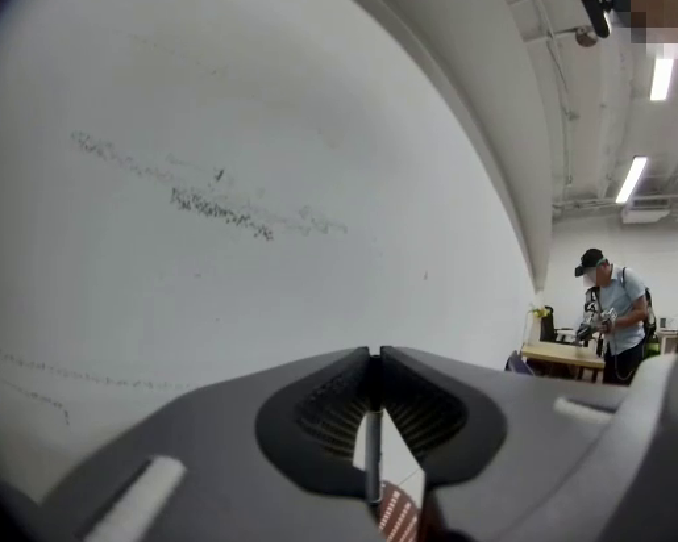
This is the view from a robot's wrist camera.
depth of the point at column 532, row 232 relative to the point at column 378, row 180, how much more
It's 65.5 cm farther away.

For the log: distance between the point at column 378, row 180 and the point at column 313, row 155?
Best guess: 6.0 cm.

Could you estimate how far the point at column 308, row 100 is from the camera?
About 10.9 cm from the camera.

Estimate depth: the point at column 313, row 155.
Roughly 11.7 cm.

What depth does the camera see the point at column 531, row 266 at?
The depth is 129.0 cm.

